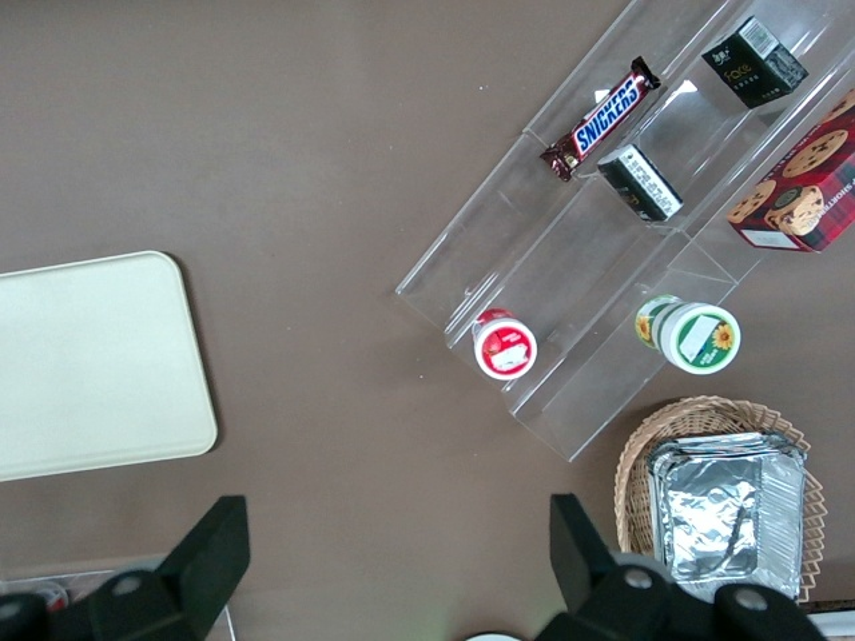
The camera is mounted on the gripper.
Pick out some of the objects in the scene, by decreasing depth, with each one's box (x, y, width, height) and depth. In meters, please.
wicker basket: [615, 397, 212, 205], 0.629 m
clear plastic tray: [397, 0, 458, 459], 0.608 m
chocolate bar: [540, 56, 121, 126], 0.506 m
small black box: [598, 144, 85, 78], 0.434 m
white red container: [473, 308, 64, 73], 0.413 m
white green container: [636, 296, 105, 79], 0.390 m

